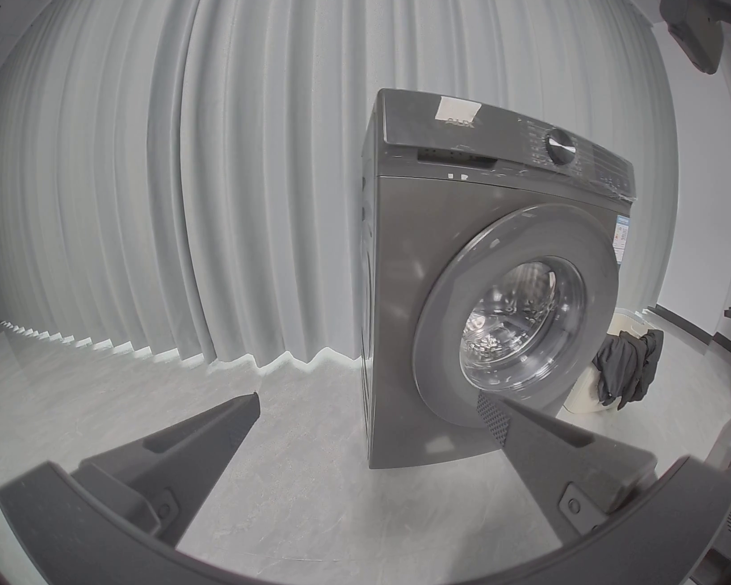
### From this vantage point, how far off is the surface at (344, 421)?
0.736 m

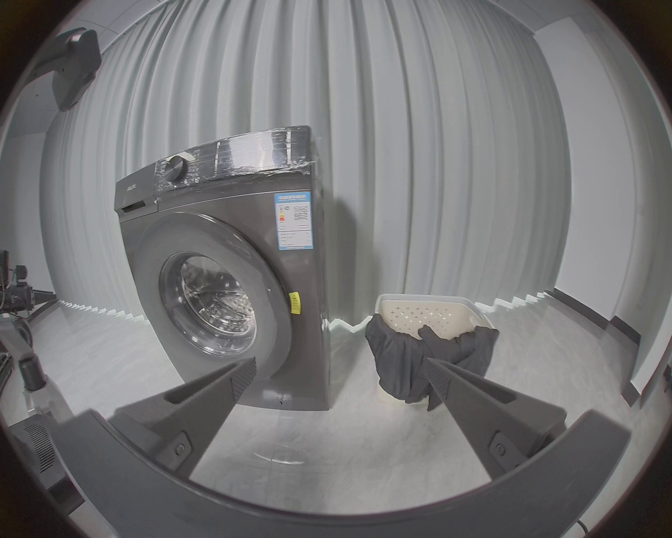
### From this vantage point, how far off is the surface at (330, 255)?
0.951 m

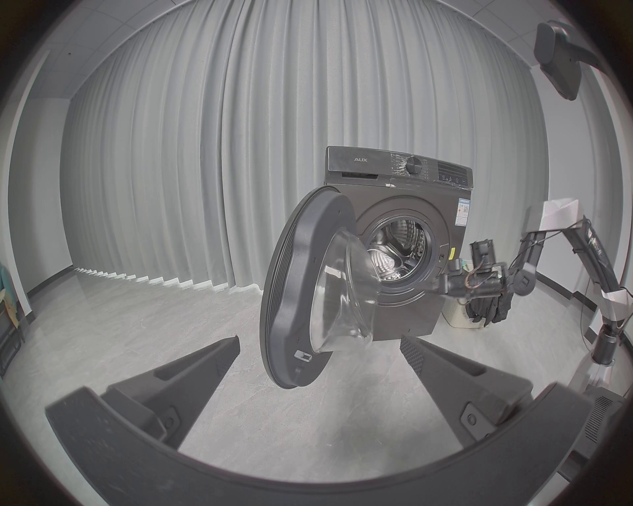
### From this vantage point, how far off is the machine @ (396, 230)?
0.862 m

